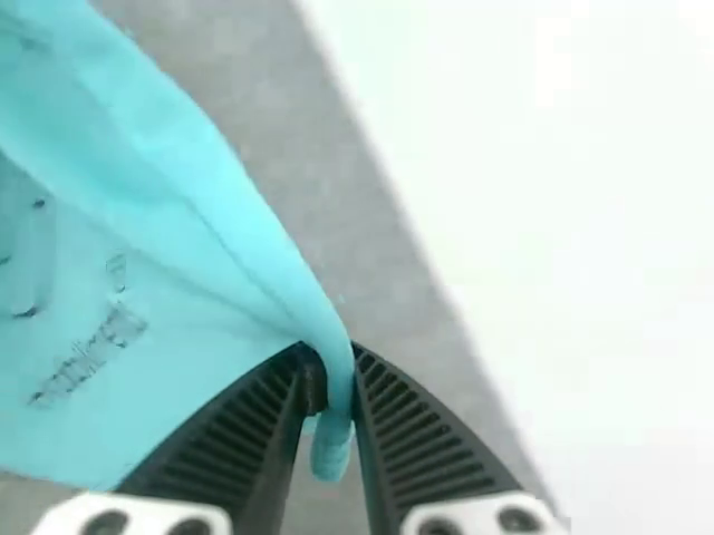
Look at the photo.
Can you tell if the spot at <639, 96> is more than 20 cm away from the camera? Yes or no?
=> Yes
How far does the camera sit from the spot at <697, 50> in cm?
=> Roughly 30.7 cm from the viewpoint.
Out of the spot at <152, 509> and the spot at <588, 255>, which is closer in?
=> It's the spot at <152, 509>.
